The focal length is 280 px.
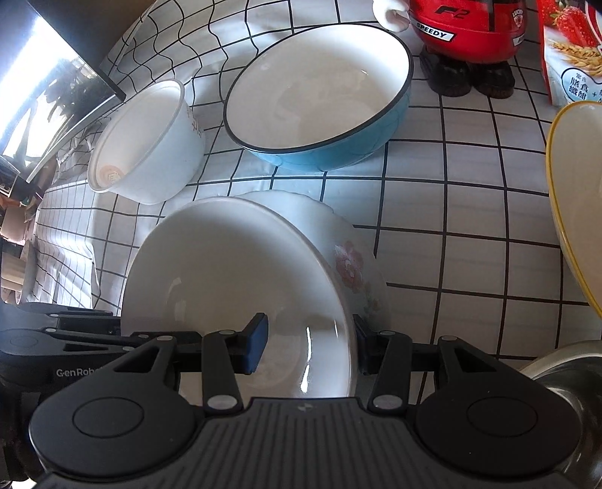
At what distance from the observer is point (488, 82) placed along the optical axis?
17.4 cm

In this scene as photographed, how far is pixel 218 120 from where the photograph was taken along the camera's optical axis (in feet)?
0.985

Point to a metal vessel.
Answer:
(564, 376)

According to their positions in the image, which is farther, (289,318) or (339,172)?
(339,172)

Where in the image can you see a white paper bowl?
[147,147]

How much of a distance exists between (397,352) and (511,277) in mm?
132

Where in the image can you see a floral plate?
[354,263]

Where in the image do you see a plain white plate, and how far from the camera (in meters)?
(226, 271), 0.165 meters

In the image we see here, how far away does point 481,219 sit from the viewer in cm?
16.9

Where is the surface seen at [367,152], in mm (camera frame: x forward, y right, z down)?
(168, 40, -64)

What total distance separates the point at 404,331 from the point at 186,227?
0.494ft

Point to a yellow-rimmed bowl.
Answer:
(576, 211)

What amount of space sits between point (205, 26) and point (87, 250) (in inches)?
13.23

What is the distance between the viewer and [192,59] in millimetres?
281

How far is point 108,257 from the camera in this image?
0.306 meters

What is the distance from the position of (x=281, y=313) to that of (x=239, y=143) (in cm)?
11.0

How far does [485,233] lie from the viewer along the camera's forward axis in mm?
166

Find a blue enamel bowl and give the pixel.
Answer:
[320,98]

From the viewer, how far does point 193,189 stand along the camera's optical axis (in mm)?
283

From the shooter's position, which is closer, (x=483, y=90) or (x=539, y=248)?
(x=539, y=248)

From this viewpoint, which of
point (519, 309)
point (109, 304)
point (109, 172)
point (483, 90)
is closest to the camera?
point (519, 309)

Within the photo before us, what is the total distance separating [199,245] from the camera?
0.527 feet

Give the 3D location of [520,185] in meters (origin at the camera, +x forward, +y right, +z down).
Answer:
(0.161, 0.162, -0.051)
